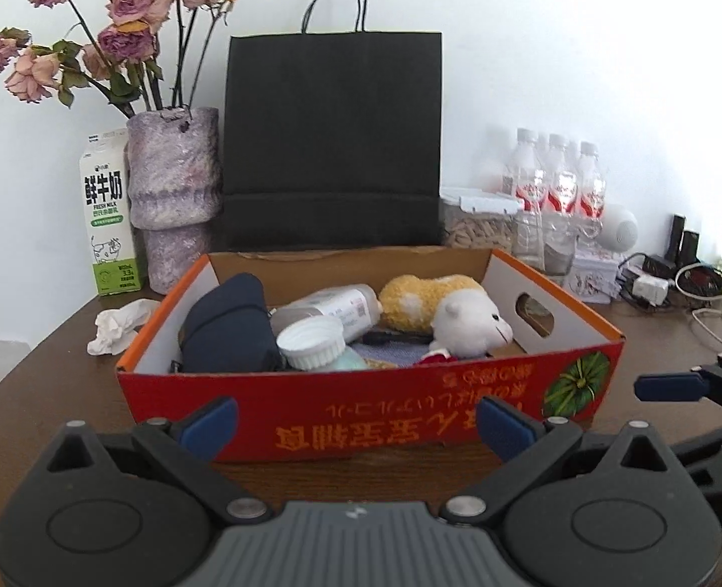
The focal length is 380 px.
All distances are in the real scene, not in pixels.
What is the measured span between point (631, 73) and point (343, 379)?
0.736 m

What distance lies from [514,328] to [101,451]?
364mm

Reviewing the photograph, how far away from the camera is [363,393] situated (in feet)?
0.629

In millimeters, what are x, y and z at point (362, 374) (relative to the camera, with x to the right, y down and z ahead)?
(1, 41, 186)

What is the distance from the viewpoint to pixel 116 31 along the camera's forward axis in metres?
0.244

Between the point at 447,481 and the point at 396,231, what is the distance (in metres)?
0.303

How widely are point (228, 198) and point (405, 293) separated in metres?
0.239

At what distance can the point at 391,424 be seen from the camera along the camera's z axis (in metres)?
0.205

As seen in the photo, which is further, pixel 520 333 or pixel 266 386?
pixel 520 333

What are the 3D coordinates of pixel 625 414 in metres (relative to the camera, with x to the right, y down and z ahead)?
(0.220, 0.098, 0.242)

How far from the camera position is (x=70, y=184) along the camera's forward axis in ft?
1.589

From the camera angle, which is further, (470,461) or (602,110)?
(602,110)

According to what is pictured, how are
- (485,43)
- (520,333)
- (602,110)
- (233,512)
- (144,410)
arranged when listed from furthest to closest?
(602,110)
(485,43)
(520,333)
(144,410)
(233,512)

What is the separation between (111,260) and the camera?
444mm

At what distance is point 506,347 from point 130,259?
1.603ft

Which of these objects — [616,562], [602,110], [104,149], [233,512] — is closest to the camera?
[616,562]

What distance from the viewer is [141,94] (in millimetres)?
347

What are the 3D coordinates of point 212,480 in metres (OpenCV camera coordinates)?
(-0.031, 0.038, 0.066)

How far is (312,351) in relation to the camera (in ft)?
0.694

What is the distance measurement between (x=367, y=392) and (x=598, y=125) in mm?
616

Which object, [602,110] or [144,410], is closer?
[144,410]

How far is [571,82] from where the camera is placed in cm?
47.6

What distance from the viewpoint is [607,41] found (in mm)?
443
